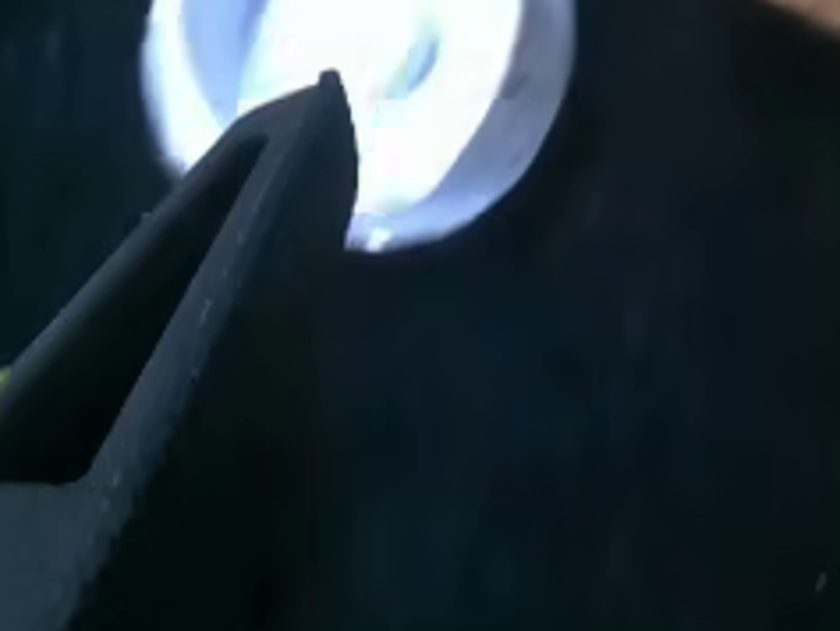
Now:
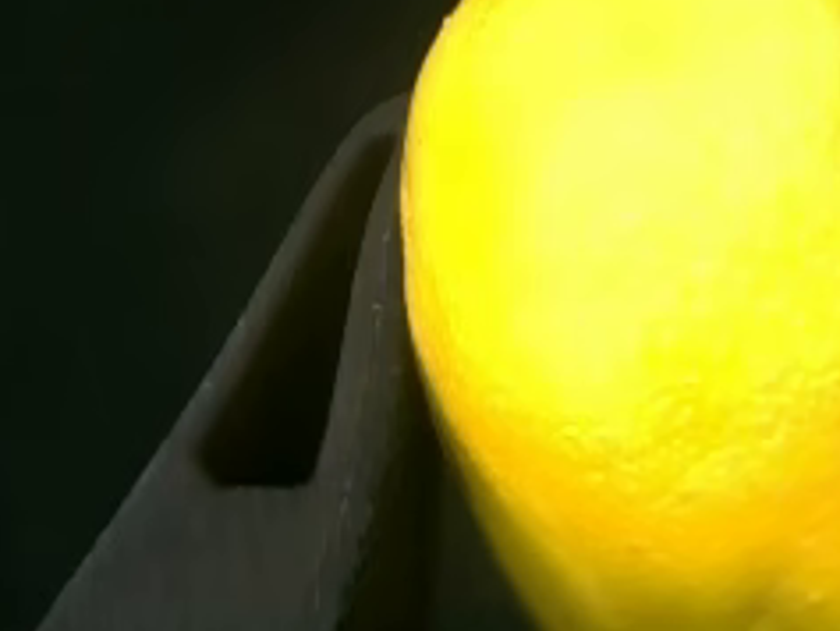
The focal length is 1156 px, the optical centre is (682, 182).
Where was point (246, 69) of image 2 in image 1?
out of view
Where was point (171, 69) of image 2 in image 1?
out of view
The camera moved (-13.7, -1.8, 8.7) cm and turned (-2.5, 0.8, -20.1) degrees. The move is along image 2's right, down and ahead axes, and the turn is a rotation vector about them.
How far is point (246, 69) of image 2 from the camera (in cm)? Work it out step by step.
Same point in image 1: out of view, so can't triangulate
Estimated depth ≈ 23.7 cm
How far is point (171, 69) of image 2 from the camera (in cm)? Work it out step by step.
Same point in image 1: out of view, so can't triangulate
Estimated depth ≈ 24.0 cm
